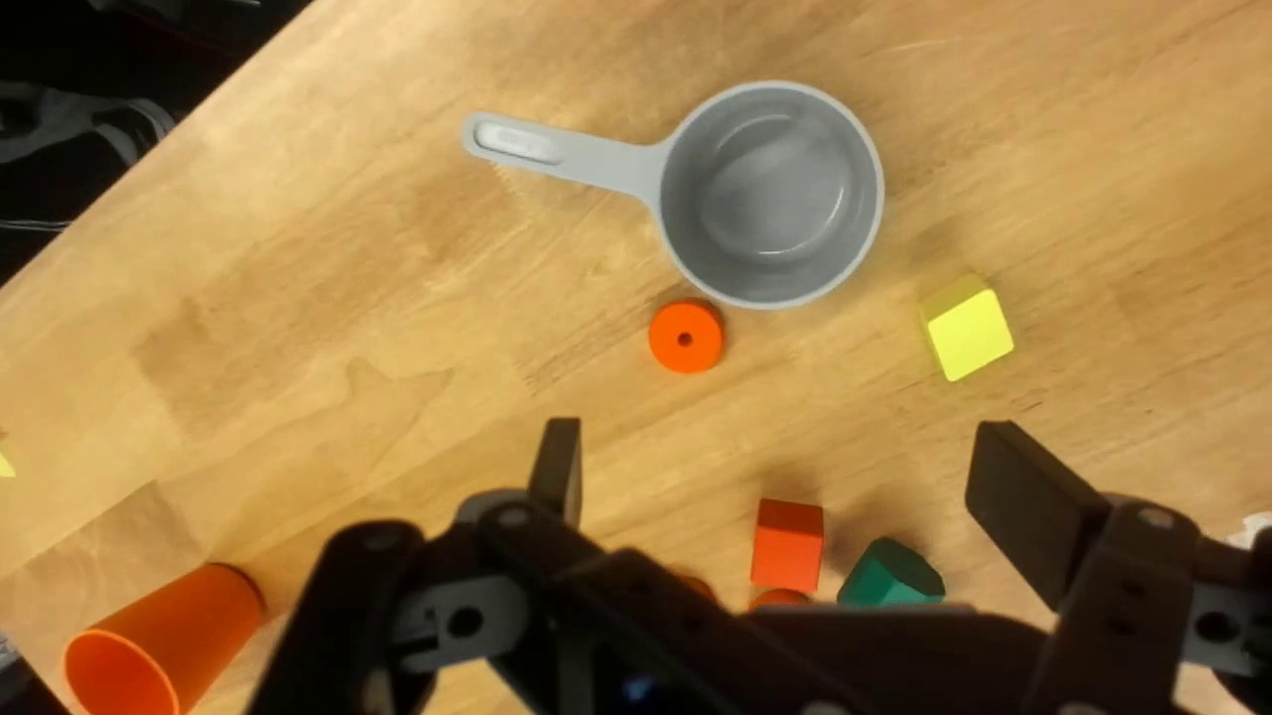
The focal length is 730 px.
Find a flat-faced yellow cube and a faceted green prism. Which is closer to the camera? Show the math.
Flat-faced yellow cube: at (970, 333), depth ≈ 29.9 cm
Faceted green prism: at (886, 577), depth ≈ 33.9 cm
Compare the depths: 29.9 < 33.9
Closer: flat-faced yellow cube
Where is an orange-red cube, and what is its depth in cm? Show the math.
Location: (787, 546)
Opposite edges: (783, 588), (793, 503)
Span in the image = √((793 - 783)² + (588 - 503)²) = 86 px
Real span ≈ 4.2 cm
Depth = focal length · real span / span in the image = 730 · 4.2 / 86 = 35.7 cm
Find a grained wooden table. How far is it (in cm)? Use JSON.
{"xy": [298, 308], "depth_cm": 40.8}
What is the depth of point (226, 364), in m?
0.431
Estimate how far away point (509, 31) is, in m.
0.337
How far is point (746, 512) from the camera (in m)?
0.384
